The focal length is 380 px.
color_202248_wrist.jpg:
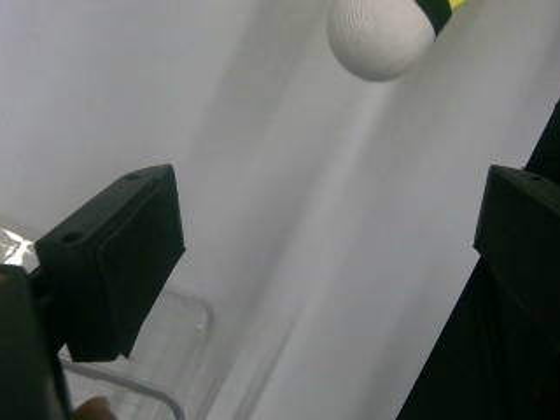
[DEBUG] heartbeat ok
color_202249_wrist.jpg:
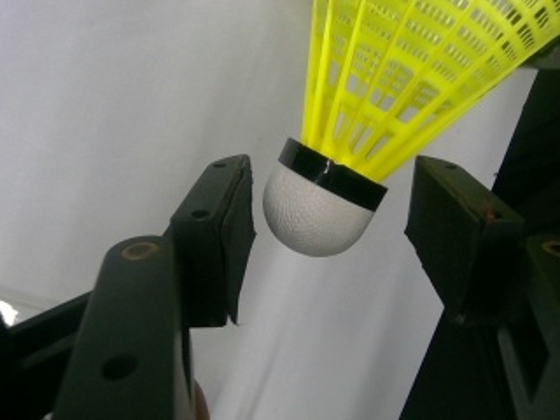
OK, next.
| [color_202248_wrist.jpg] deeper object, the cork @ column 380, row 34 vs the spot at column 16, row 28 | The spot at column 16, row 28 |
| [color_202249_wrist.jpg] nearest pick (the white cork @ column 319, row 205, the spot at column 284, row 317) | The white cork @ column 319, row 205 |
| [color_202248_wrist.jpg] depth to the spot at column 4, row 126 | 17.3 cm |
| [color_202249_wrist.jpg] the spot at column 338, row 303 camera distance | 19.1 cm |
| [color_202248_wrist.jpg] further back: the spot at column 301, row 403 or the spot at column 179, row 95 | The spot at column 301, row 403 |
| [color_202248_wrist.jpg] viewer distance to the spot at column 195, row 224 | 18.5 cm |
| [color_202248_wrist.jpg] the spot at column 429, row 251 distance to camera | 19.3 cm |
